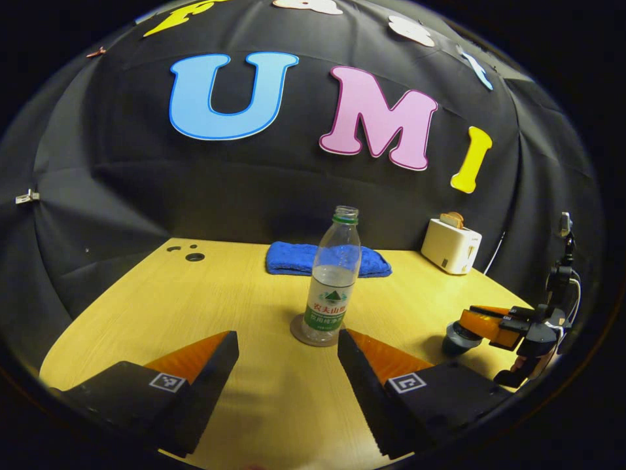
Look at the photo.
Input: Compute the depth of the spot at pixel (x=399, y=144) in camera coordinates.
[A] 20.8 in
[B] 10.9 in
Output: A
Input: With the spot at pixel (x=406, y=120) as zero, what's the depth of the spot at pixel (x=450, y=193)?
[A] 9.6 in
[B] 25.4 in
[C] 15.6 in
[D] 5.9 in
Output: D
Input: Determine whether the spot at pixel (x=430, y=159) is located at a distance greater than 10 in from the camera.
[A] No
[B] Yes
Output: B
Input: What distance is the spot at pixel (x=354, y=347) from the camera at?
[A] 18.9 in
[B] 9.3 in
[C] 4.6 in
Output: C
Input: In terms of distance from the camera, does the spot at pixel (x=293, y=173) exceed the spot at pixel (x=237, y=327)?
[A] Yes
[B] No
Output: A
